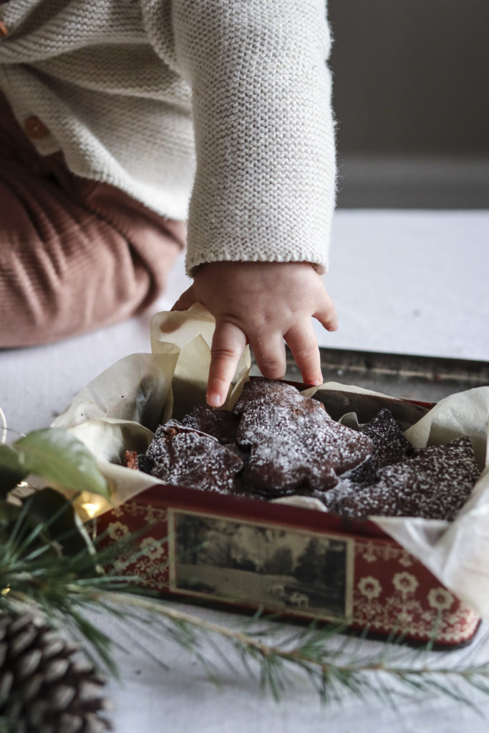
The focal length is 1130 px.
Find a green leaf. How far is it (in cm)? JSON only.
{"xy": [61, 460], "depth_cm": 49.7}
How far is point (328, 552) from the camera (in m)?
0.504
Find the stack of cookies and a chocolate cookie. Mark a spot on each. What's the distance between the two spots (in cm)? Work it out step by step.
Stack of cookies: pixel (310, 458), depth: about 56.2 cm
Chocolate cookie: pixel (416, 484), depth: about 54.3 cm
Difference in the image plane: about 5.1 cm
Depth difference = 56.2 - 54.3 = 1.9 cm
Straight-line distance = sqrt(difference in the image plane^2 + depth difference^2) = sqrt(5.1^2 + 1.9^2) = 5.4 cm
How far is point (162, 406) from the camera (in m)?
0.642
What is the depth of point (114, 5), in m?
0.777
